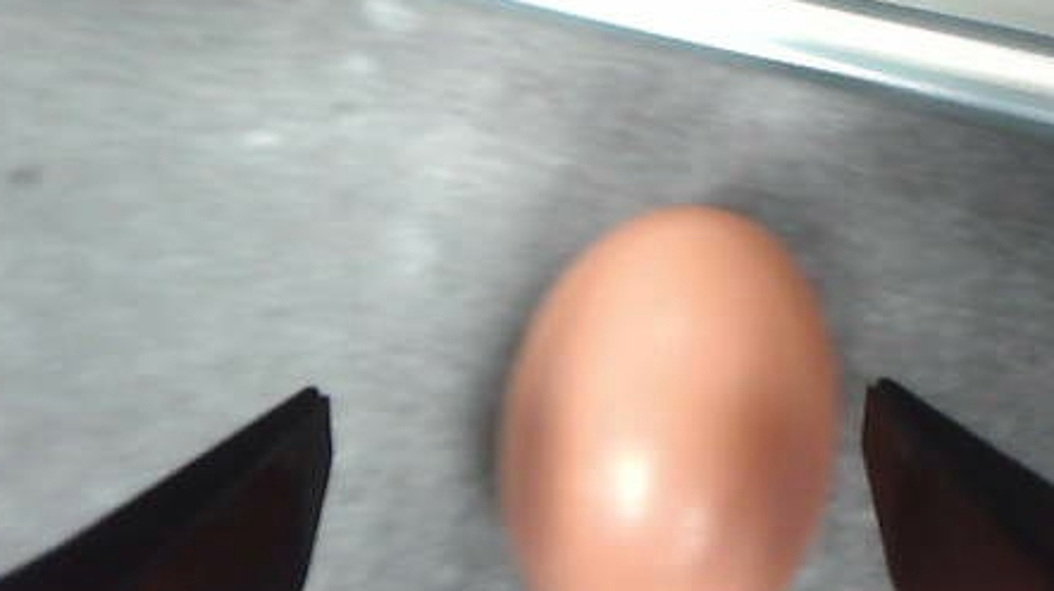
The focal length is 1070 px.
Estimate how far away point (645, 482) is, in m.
0.129
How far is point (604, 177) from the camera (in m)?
0.179
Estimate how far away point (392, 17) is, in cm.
19.4
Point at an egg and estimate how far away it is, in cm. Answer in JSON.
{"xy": [668, 427], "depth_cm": 13.1}
